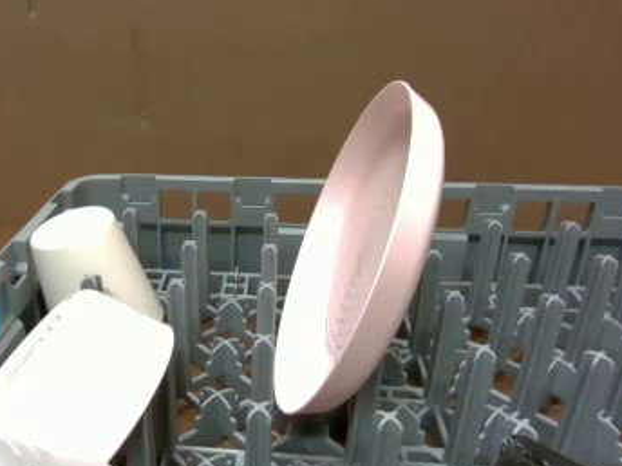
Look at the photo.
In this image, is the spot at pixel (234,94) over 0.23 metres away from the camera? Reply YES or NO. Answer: YES
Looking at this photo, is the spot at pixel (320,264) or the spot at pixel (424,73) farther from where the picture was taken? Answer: spot at pixel (424,73)
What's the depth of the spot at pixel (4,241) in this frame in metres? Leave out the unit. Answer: 0.583
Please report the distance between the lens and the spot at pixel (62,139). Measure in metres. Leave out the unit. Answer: 0.588
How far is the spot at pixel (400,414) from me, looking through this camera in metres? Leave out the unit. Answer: 0.359
